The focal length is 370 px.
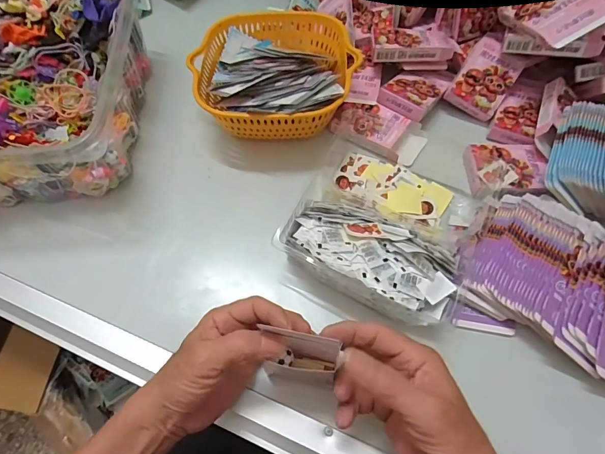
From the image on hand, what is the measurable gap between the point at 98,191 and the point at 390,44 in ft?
1.405

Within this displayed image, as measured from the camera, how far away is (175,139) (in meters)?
0.512

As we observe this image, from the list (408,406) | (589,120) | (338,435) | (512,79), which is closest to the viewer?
(408,406)

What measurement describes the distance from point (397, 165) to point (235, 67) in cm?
24.7

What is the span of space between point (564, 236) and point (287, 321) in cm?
30.2

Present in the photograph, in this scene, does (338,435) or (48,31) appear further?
(48,31)

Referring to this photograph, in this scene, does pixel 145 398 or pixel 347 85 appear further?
pixel 347 85

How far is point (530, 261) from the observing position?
38.3 cm

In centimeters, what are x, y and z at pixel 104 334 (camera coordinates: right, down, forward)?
(-26.9, 14.6, 48.7)

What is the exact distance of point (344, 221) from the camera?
1.320 feet

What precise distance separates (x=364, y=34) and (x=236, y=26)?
193 millimetres

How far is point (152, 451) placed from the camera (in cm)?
29.0

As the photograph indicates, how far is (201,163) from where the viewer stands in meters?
0.493

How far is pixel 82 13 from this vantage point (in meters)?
0.462

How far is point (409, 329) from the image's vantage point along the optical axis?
39.5cm

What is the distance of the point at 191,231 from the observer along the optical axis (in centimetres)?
46.5

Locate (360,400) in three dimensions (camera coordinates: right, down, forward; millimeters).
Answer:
(48, 145, 314)

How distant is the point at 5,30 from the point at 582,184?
701 mm

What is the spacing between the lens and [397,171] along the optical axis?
47.6cm

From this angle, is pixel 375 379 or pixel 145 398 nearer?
pixel 375 379

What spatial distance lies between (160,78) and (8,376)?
674mm

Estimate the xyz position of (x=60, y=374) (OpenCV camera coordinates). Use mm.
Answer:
(-500, 303, 737)

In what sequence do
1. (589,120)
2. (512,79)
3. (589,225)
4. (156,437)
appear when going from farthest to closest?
(512,79), (589,120), (589,225), (156,437)
